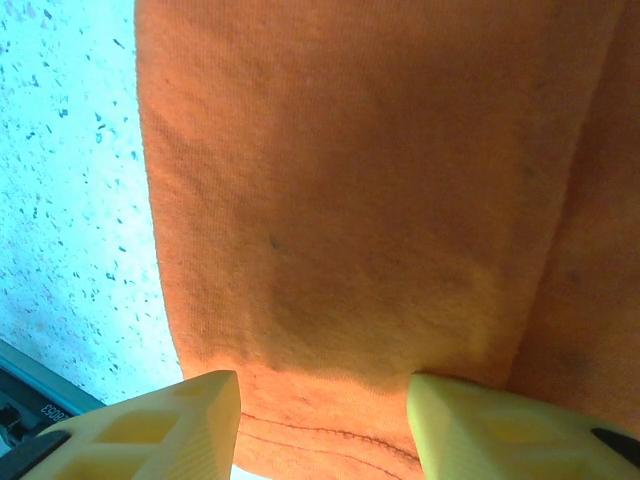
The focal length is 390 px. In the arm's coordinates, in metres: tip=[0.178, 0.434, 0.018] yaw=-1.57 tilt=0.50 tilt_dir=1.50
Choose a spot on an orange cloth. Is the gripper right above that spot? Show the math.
Orange cloth: pixel (350, 180)
Going straight down, the gripper lands at: (335, 378)
Offset right in the image: about 0.002 m
Offset up in the image: about 0.049 m
Image right, in the arm's axes = (cos(yaw), sin(yaw)) = (cos(-1.57), sin(-1.57)) = (0.001, -1.000)
Image up, in the arm's axes = (-sin(yaw), cos(yaw)) = (1.000, 0.001)
Move = offset right * image right + offset up * image up = 0.002 * (0.001, -1.000) + 0.049 * (1.000, 0.001) = (0.049, -0.002) m
New position = tip + move = (0.178, 0.434) + (0.049, -0.002) = (0.227, 0.432) m
Length of the move = sqrt(0.049^2 + (-0.002)^2) = 0.049 m
Lined up (within 0.02 m)? 0.049 >= 0.02, so no
